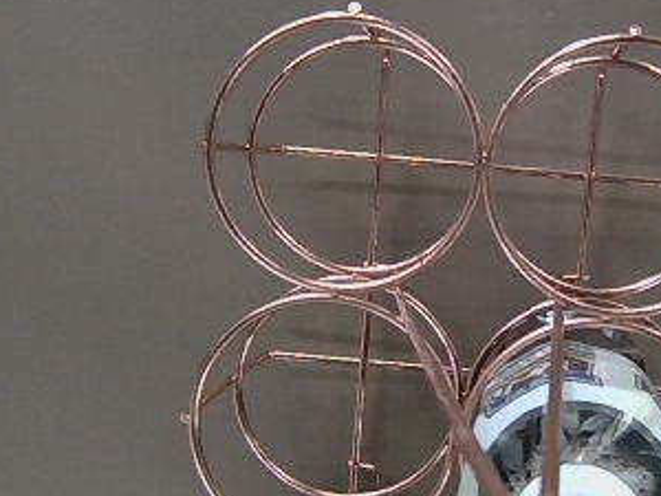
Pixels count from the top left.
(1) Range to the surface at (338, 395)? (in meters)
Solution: roughly 0.449 meters
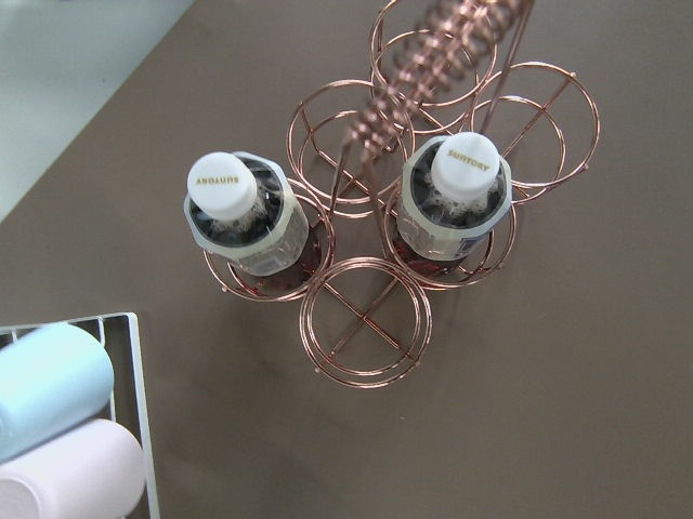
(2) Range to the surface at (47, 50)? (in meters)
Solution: roughly 0.578 meters
